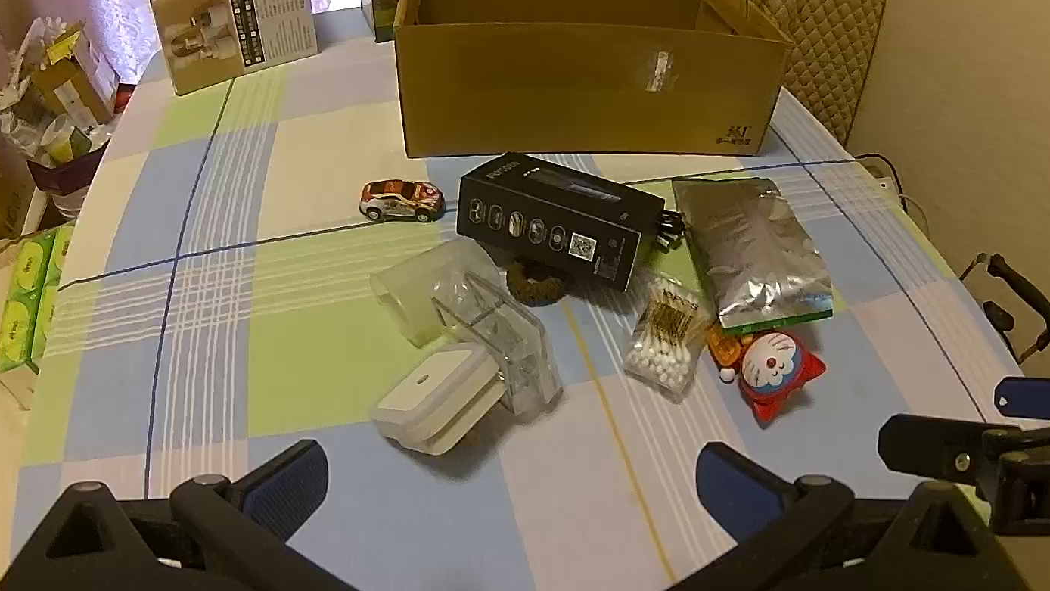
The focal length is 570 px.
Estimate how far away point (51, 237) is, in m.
0.647
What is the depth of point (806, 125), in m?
0.551
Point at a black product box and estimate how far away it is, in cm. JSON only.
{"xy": [558, 221], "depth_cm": 35.1}
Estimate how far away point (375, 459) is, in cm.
30.4
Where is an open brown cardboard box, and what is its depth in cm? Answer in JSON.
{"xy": [589, 85], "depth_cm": 42.7}
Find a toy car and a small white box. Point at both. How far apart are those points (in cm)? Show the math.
Toy car: at (401, 200), depth ≈ 41.6 cm
Small white box: at (237, 14), depth ≈ 50.4 cm
Difference across the image ≈ 32.6 cm
Depth difference = 50.4 − 41.6 = 8.8 cm
Total distance = √(difference across the image² + depth difference²) = √(32.6² + 8.8²) = 33.8 cm
